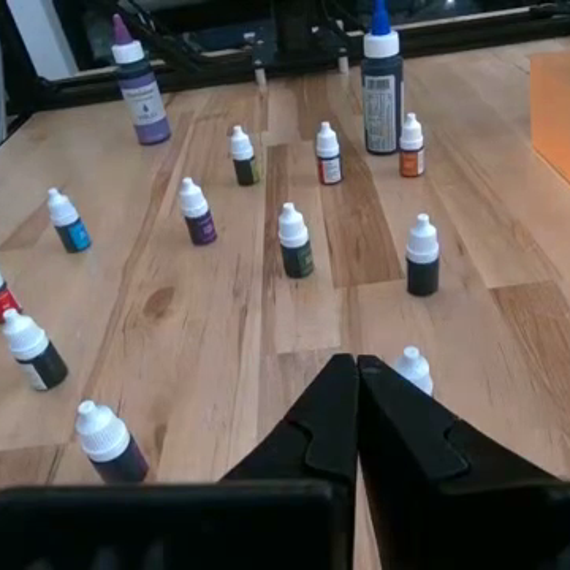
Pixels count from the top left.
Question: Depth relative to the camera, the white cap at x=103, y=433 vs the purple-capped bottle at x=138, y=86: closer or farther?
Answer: closer

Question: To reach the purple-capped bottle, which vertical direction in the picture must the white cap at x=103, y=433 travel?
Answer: up

